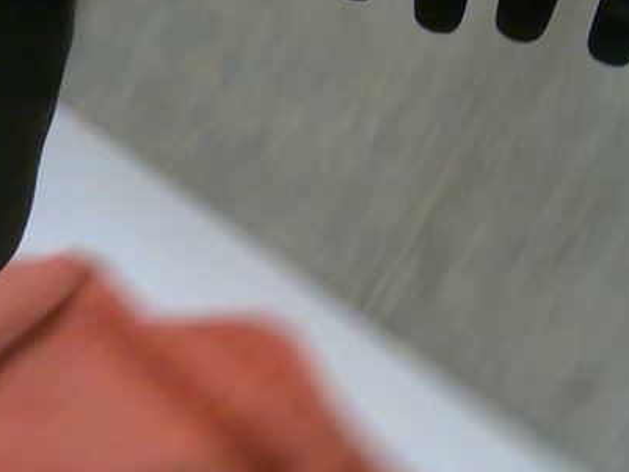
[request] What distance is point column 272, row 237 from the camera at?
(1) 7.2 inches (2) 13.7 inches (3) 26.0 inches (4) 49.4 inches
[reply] (3) 26.0 inches
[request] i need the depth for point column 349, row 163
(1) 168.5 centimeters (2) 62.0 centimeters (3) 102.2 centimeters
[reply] (2) 62.0 centimeters
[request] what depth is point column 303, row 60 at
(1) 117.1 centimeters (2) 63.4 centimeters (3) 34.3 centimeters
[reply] (2) 63.4 centimeters
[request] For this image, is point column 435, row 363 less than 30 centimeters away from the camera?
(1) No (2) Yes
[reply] (1) No
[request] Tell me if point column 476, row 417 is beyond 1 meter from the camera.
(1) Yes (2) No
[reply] (2) No
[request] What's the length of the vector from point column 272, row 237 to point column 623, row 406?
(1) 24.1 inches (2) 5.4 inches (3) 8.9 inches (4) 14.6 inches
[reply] (4) 14.6 inches
